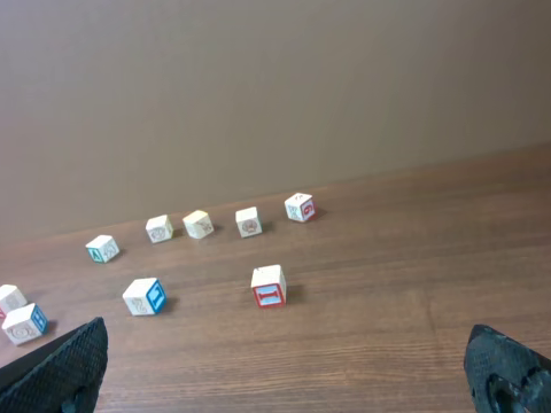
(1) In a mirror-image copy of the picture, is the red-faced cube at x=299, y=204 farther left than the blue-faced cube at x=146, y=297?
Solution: yes
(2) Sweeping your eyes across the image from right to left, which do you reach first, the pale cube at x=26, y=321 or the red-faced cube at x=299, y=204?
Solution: the red-faced cube
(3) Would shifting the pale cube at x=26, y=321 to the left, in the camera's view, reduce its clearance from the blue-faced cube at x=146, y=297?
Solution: no
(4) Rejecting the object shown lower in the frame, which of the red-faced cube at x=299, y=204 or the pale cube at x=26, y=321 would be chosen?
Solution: the red-faced cube
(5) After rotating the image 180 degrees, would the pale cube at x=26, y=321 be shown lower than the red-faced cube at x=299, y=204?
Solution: no
